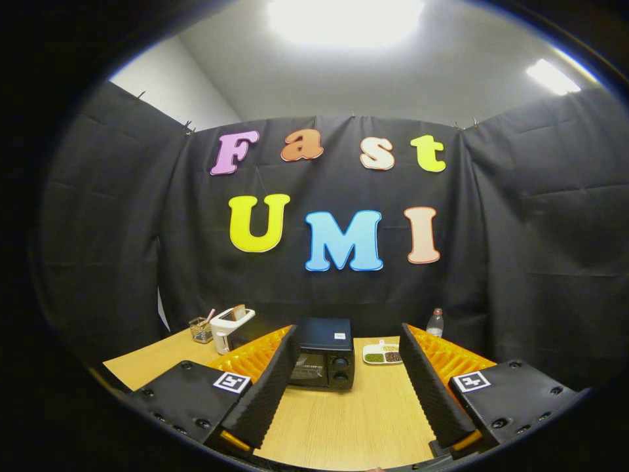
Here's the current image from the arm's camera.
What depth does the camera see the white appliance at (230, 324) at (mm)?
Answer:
Roughly 635 millimetres.
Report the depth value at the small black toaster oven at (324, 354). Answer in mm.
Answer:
Roughly 442 millimetres.
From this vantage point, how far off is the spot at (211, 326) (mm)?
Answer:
Roughly 629 millimetres.
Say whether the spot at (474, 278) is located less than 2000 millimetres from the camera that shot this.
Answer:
Yep.
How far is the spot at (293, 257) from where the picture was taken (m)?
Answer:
Roughly 0.993 metres.
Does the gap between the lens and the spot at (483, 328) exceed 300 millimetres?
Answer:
Yep.
